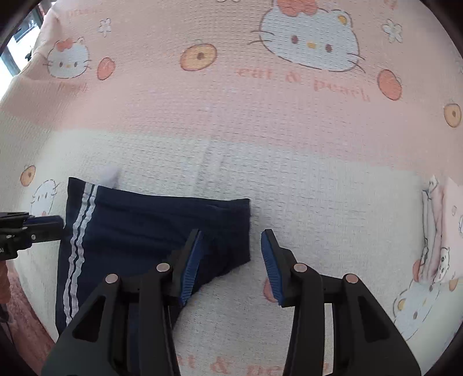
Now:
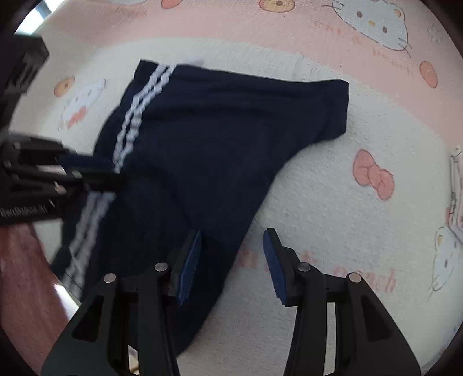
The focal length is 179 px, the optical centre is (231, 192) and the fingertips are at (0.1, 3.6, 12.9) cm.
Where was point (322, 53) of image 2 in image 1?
[242, 120]
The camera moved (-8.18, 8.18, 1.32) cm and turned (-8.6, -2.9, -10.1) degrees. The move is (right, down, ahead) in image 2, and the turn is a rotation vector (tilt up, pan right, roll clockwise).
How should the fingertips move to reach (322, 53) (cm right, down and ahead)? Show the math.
Match in image 1: (242, 120)
Lens distortion: too large to triangulate
Depth by eye: about 15.4 cm
Right of the camera: about 11.7 cm
Down from the camera: about -18.1 cm
Offset = (right, down, depth) - fingertips = (11.7, -18.1, 15.4) - (0.1, 3.6, 12.9) = (11.6, -21.7, 2.5) cm
Between the fingers? no
